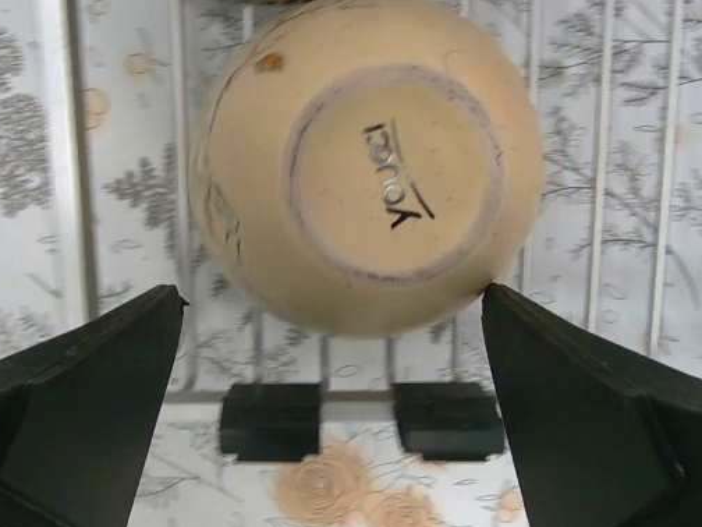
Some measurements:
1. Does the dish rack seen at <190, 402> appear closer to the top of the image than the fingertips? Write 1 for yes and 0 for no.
0.
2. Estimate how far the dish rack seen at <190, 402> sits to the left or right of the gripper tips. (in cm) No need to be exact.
Left 6 cm.
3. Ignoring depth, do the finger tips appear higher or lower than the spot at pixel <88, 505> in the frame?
Higher.
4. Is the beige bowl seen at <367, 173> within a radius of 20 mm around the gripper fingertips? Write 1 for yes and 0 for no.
0
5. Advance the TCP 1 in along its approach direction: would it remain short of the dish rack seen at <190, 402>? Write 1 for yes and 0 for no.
0
